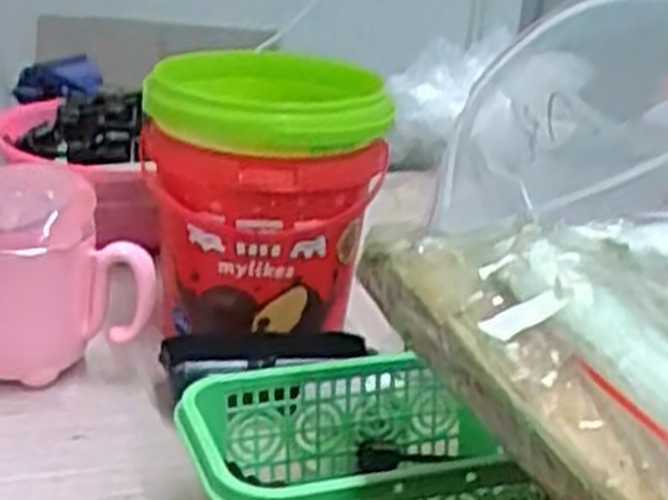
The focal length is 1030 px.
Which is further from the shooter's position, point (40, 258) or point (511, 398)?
point (40, 258)

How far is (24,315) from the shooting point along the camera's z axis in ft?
1.705

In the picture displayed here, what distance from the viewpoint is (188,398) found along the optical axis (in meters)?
0.421

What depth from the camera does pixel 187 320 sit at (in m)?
0.570

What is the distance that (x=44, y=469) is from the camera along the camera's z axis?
46.4cm

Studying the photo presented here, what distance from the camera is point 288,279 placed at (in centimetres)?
54.9

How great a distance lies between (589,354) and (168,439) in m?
0.256

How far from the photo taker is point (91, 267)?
51.5 cm

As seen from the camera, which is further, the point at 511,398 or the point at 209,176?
the point at 209,176

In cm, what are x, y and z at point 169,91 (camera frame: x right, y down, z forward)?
(-8.5, -8.2, 52.9)

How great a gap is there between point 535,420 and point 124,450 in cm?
26.0

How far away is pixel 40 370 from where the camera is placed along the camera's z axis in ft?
1.728

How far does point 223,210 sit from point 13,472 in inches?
6.55

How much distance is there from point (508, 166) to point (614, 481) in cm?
35.6

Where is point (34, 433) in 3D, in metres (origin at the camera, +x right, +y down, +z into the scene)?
(-0.146, 0.090, 0.493)

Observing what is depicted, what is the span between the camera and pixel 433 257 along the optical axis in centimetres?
36.7

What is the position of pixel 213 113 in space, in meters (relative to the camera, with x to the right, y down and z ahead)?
(-0.060, -0.068, 0.513)

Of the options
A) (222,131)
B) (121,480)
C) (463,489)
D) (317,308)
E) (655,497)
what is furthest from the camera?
(317,308)

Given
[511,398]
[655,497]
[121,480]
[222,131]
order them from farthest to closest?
1. [222,131]
2. [121,480]
3. [511,398]
4. [655,497]

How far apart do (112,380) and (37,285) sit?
73 millimetres

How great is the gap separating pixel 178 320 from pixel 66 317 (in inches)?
2.88

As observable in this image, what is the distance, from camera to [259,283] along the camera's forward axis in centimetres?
54.4
